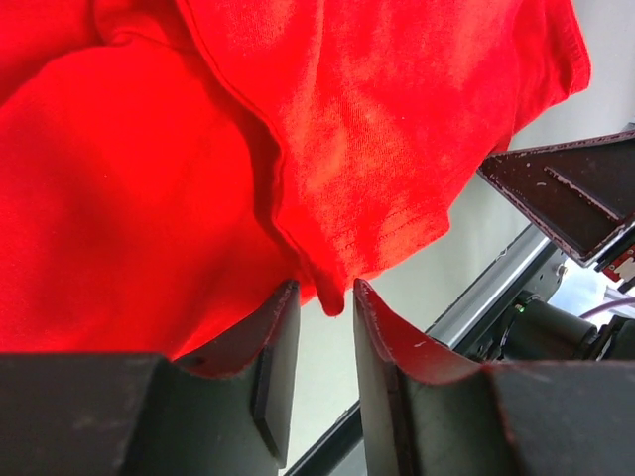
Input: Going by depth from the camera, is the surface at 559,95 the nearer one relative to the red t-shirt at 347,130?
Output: no
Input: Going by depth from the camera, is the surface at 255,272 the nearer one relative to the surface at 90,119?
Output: no
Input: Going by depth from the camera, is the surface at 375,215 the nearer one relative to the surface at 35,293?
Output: no
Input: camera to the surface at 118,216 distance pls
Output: approx. 10.8 cm
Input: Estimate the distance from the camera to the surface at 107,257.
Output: approx. 11.0 cm
